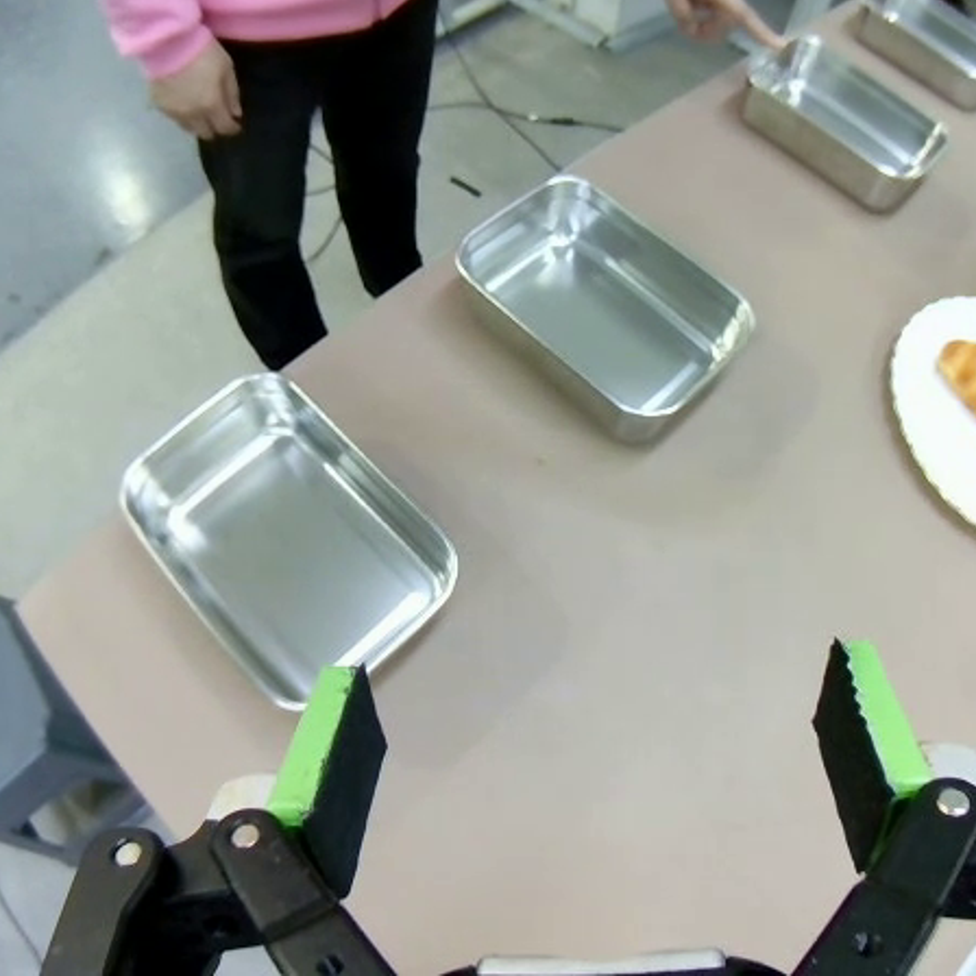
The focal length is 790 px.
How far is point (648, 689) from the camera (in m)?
0.444
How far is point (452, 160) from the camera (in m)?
1.814
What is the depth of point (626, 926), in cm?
38.2
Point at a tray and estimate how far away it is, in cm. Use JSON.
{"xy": [617, 316], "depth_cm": 54.9}
